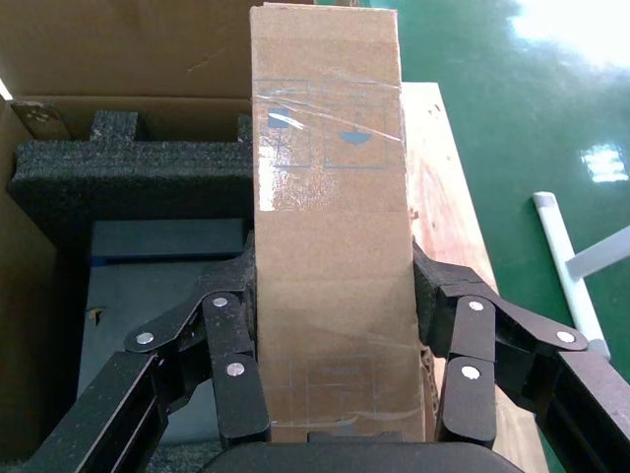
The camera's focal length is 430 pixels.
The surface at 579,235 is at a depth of 1272 mm.
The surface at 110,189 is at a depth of 385 mm.
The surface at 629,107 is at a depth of 1488 mm.
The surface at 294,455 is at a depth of 68 mm.
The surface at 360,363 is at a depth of 137 mm.
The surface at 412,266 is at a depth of 142 mm.
